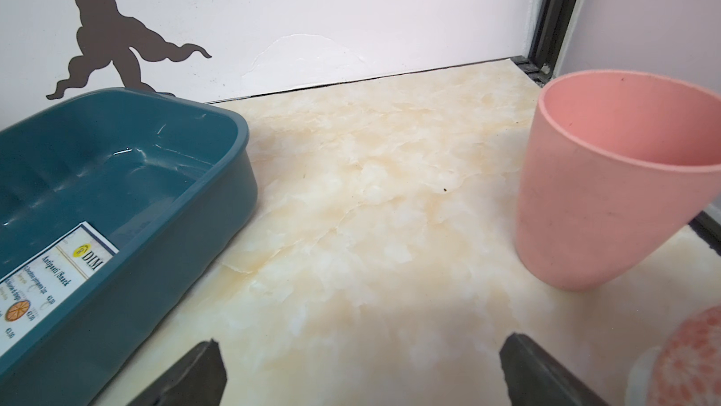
Query: Does the cup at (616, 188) appear on the right-hand side relative to the gripper?
Result: Yes
Query: How much lateral travel brings the tool tip in line with the tub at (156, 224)?
Result: Left 12.2 cm
Query: Which way, up or down in its own camera frame, should the end effector shift to point directly at the cup?
Result: Up
Query: How far is the tub from me, looking through this camera?
Result: 17.4 cm
Query: The cup: how far in front of the fingers, along the direction the hand points?
Result: 5.9 cm
